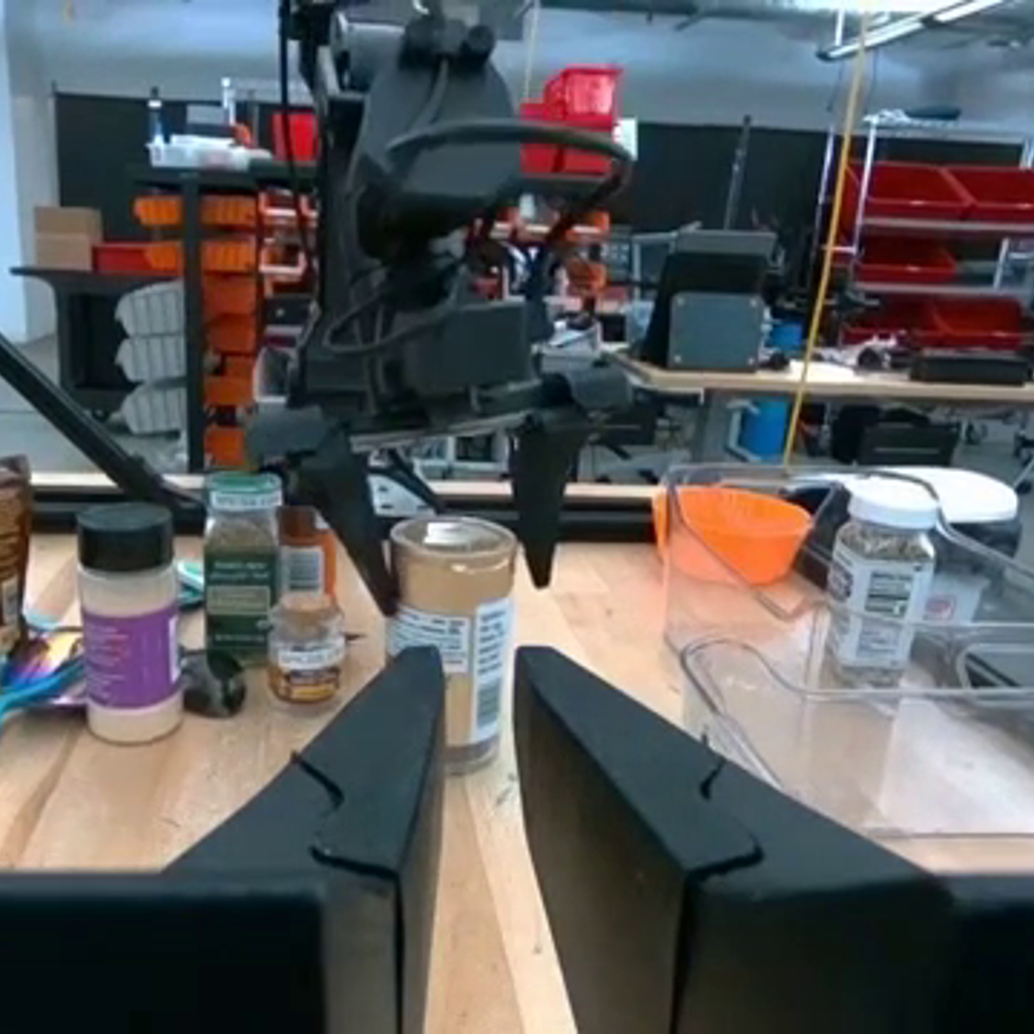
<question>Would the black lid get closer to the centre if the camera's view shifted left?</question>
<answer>yes</answer>
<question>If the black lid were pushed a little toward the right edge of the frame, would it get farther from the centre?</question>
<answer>no</answer>
